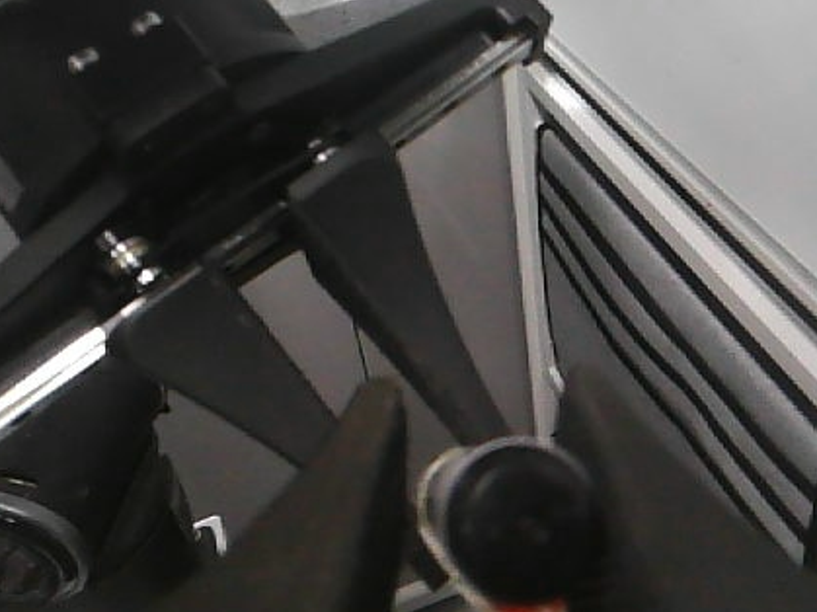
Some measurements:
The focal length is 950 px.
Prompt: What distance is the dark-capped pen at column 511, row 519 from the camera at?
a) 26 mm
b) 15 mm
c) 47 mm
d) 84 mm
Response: d) 84 mm

